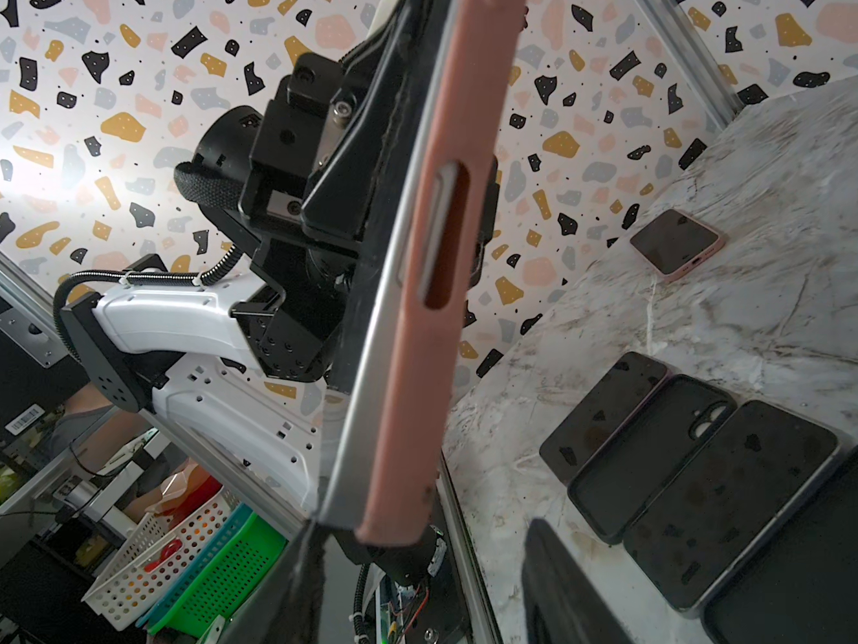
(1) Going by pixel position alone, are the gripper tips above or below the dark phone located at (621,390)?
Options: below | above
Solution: below
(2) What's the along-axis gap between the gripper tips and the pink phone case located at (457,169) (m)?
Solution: 0.007 meters.
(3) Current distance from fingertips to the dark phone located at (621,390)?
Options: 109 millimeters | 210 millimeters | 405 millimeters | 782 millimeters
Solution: 405 millimeters
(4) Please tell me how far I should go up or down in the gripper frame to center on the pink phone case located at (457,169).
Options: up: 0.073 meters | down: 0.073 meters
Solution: up: 0.073 meters
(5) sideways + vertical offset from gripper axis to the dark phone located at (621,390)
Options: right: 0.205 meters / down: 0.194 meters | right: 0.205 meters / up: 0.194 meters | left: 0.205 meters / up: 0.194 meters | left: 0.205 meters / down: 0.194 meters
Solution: right: 0.205 meters / down: 0.194 meters
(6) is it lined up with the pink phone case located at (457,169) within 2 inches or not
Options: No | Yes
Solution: No
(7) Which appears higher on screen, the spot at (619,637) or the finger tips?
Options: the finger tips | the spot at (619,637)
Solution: the finger tips
